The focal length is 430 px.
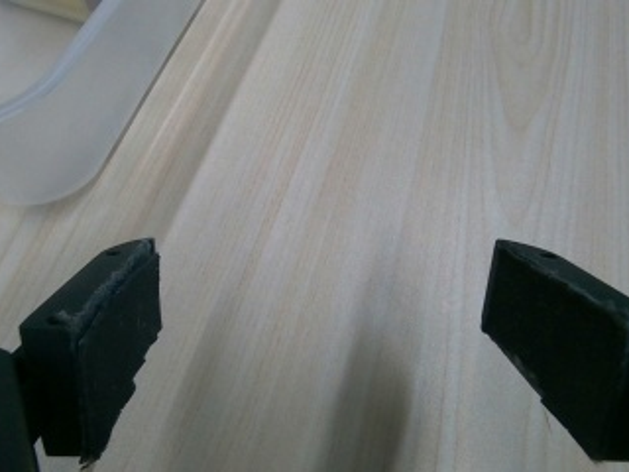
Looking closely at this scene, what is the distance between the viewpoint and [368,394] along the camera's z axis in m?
0.123

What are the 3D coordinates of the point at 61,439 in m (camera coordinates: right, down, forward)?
(-0.039, 0.032, 0.063)

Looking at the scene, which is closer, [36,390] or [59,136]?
[36,390]

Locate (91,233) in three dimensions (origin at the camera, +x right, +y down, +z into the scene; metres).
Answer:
(-0.071, -0.001, 0.131)

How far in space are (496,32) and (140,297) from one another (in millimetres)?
194

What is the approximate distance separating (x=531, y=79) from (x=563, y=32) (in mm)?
38

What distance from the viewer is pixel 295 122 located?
16.0cm

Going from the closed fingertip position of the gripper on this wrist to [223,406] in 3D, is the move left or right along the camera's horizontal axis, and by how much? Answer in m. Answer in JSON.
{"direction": "left", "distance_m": 0.027}

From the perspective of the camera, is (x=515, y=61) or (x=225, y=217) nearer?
(x=225, y=217)

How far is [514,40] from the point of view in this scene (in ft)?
0.643

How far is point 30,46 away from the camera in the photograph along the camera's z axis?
0.158 meters

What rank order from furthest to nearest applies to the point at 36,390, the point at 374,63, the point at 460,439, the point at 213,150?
the point at 374,63 → the point at 213,150 → the point at 460,439 → the point at 36,390

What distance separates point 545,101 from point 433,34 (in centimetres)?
5.5

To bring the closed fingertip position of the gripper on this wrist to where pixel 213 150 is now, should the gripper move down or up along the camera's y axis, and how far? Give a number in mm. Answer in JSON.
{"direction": "up", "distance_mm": 38}

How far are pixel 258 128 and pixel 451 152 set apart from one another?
7.3 cm

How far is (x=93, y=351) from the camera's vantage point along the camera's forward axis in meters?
0.063

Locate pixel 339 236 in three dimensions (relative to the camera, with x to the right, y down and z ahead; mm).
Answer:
(8, 0, 143)

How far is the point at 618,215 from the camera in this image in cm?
16.2

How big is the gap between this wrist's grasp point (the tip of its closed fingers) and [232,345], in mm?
36

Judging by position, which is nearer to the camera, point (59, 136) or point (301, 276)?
point (59, 136)

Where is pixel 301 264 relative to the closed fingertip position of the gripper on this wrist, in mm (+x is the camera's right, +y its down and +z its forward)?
(-6, 1, 23)

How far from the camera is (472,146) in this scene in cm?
16.7

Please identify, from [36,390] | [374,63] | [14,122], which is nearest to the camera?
[36,390]

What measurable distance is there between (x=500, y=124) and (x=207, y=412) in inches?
5.89

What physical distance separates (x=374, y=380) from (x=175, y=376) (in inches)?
2.23

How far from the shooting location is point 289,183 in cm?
14.9

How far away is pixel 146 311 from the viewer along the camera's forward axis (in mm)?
82
